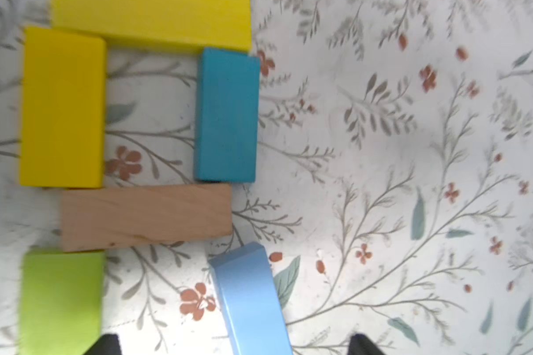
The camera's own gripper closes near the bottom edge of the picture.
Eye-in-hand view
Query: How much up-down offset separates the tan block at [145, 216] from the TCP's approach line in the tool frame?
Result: 0.014 meters up
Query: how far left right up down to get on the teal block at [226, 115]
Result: 0.003 meters to the left; 0.049 meters up
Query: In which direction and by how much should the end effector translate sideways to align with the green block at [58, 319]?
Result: 0.071 meters to the left
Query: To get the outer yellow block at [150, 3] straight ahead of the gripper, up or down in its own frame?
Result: up
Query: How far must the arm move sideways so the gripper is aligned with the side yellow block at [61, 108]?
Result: 0.070 meters to the left
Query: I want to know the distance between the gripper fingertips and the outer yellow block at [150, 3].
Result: 0.135 meters
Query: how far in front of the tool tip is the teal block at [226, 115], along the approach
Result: 0.080 meters
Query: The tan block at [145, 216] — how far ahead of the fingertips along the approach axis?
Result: 0.049 meters
